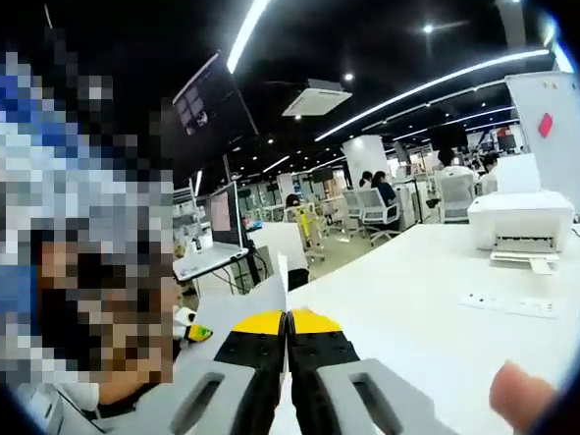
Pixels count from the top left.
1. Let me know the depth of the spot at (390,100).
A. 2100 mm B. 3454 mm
B
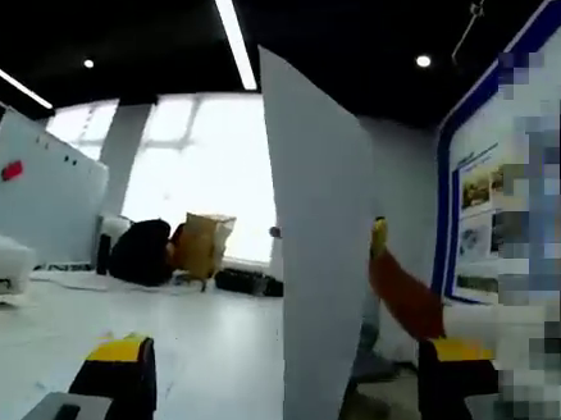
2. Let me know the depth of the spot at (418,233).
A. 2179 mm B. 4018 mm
A
